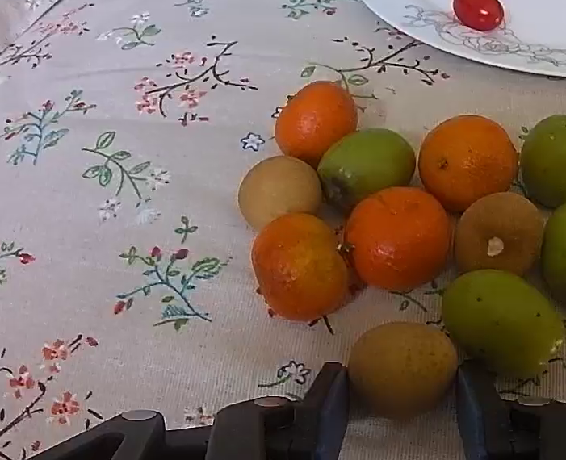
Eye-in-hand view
How much farther off is the surface at x=19, y=111 than the surface at x=299, y=126? Roughly is fine.
Answer: About 6 cm
What distance is the surface at x=165, y=251 from the camera at? Roughly is fine.
Answer: About 21 cm
What's the distance from my viewpoint to the surface at x=533, y=167? Roughly is fine.
Answer: About 19 cm
closest to cam between the surface at x=353, y=23 and the surface at x=182, y=319?
Answer: The surface at x=182, y=319
Depth to the surface at x=564, y=198, please. Roughly is fine.
Answer: About 19 cm
For the log: distance between the surface at x=533, y=167 and the surface at x=299, y=126? Roughly is fine.
Answer: About 8 cm
